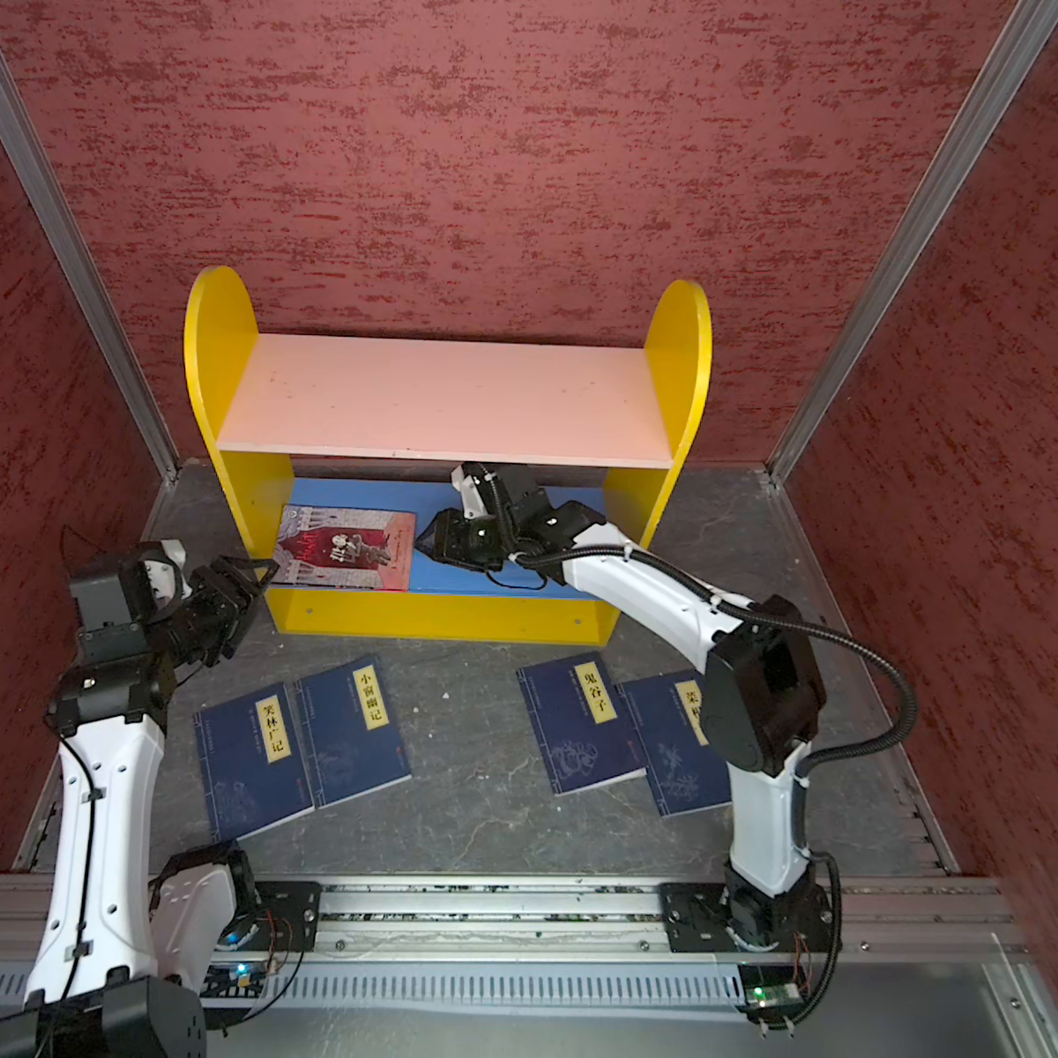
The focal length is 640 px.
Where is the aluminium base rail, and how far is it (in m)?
(929, 925), 0.769 m
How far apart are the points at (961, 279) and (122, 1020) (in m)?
1.161
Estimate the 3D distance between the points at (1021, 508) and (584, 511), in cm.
53.6
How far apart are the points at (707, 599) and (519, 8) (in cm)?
67.4
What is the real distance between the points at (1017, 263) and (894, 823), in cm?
71.2
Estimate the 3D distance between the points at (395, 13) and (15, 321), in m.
0.601
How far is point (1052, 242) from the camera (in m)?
0.715
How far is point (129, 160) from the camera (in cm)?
84.2
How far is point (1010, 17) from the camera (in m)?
0.728
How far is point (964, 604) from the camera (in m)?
0.834
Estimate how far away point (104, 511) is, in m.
1.054
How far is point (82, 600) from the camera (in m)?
0.544
